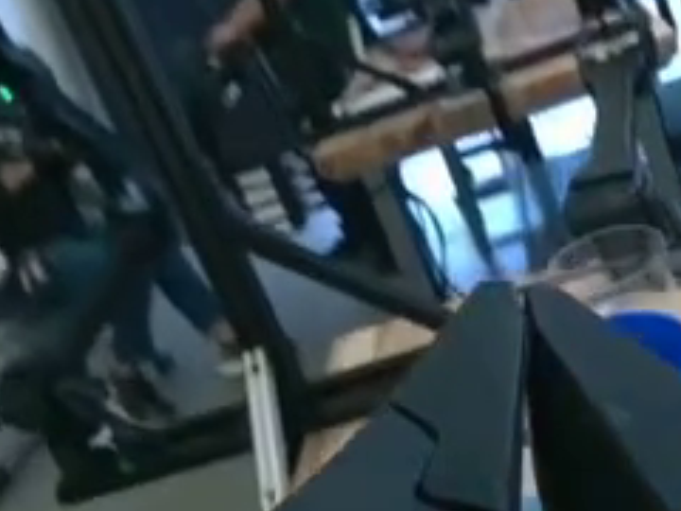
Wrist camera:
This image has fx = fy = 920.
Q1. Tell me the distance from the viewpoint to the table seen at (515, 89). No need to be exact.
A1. 1.8 metres

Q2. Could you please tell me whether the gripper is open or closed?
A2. Closed, or very nearly so.

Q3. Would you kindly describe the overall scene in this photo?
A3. This is a blurry, tilted view of an indoor workspace, with dark gripper fingers in the foreground beside a clear cup and a bright blue object. Behind them are a dark metal frame and a wooden work surface with equipment on it. On the left, there appear to be people in dark clothing, partly in view.

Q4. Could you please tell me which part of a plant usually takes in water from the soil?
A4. The roots.

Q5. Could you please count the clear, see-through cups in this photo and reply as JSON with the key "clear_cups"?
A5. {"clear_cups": 1}

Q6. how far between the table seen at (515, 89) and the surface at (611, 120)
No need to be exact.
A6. 1.0 metres

